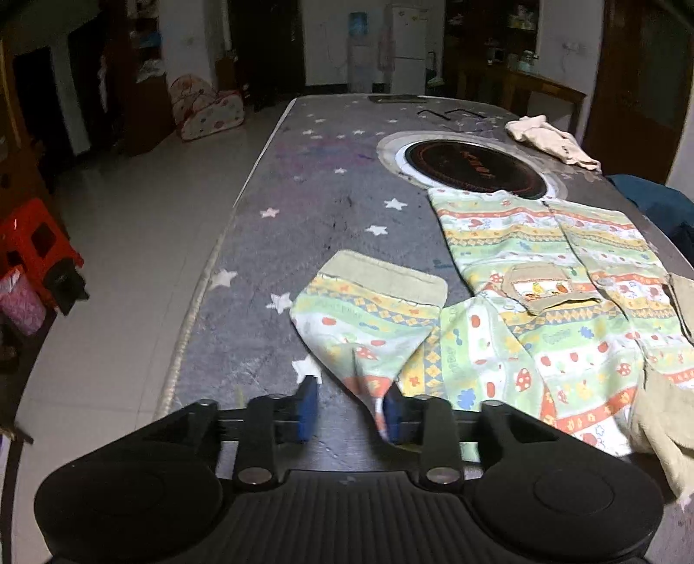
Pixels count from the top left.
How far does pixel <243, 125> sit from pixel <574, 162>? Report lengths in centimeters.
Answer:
336.4
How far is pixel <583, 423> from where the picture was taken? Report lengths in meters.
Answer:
0.166
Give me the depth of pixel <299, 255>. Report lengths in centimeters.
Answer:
29.1
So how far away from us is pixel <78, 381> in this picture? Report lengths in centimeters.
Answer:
92.5
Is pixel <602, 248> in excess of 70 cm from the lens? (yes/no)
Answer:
no
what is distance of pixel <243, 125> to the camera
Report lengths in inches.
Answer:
116.6
